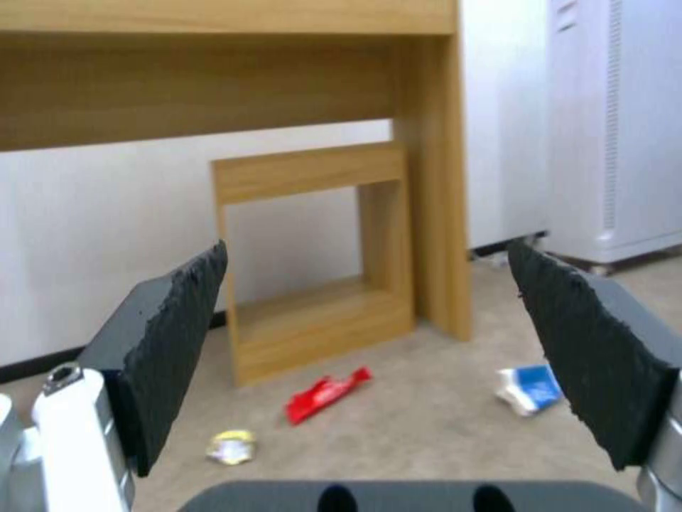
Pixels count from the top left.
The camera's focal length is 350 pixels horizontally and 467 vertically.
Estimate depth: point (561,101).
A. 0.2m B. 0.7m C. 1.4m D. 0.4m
C.
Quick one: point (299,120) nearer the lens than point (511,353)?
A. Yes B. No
B.
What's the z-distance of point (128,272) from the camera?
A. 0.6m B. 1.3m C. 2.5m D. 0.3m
B.
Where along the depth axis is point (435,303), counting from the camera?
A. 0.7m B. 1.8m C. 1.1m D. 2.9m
C.
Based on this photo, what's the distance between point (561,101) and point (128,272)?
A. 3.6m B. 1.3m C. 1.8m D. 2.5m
C.
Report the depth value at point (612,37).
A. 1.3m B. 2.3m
A.
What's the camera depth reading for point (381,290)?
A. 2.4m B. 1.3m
B.
